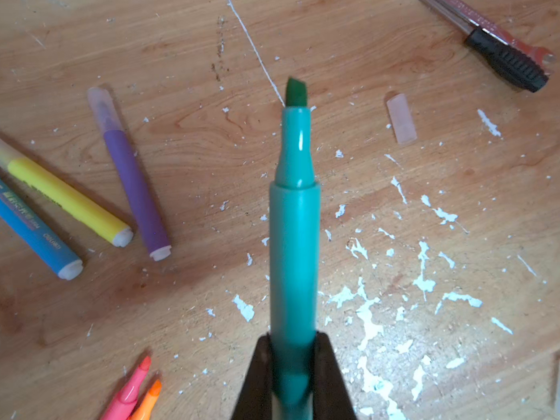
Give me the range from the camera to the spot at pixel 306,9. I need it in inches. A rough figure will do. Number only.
9
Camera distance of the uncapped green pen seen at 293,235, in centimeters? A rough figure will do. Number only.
7
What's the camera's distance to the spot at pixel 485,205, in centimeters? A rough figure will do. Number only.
22
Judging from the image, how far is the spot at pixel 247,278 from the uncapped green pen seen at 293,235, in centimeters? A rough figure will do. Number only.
14
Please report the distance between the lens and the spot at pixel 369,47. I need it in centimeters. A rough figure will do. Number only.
23
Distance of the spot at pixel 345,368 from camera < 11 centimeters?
No.
